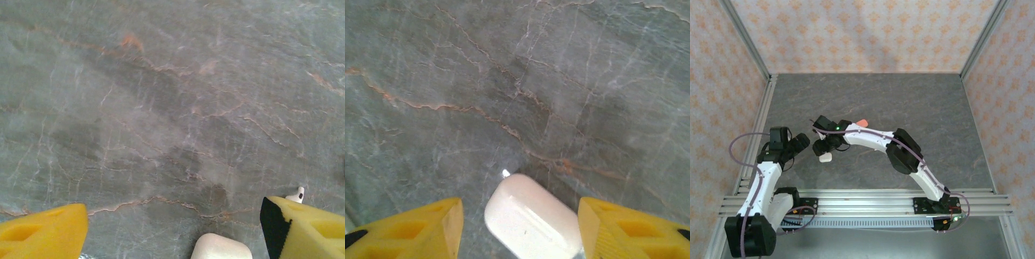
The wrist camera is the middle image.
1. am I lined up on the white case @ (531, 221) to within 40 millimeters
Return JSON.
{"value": true}
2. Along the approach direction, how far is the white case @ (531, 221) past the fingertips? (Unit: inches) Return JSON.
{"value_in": 0.7}
